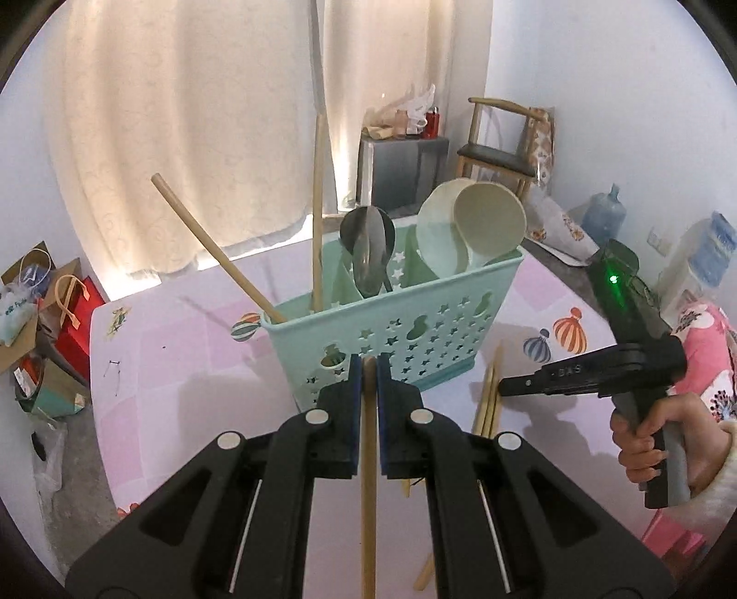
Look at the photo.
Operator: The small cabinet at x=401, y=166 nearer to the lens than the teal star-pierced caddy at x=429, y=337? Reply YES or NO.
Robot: NO
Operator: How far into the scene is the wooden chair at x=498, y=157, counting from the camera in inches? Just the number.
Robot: 49.2
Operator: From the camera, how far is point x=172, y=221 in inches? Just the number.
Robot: 40.1
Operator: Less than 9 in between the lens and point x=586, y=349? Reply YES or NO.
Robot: NO
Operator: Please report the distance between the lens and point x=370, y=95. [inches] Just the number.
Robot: 49.4
